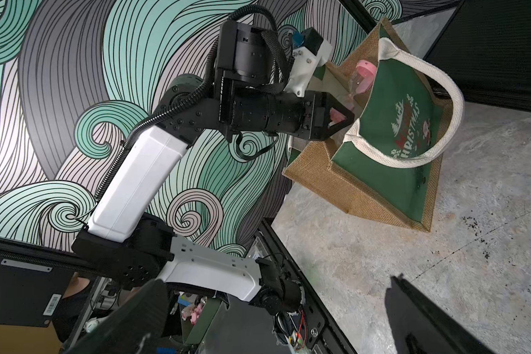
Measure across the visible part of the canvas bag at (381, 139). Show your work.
Actual size ≈ 31.9 cm
Edge pixels: (351, 213), (414, 58)
Size in pixels = sqrt((414 - 351)^2 + (213 - 58)^2) = 167 px
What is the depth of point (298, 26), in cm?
71.3
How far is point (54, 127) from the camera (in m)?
0.542
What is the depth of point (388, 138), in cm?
34.4
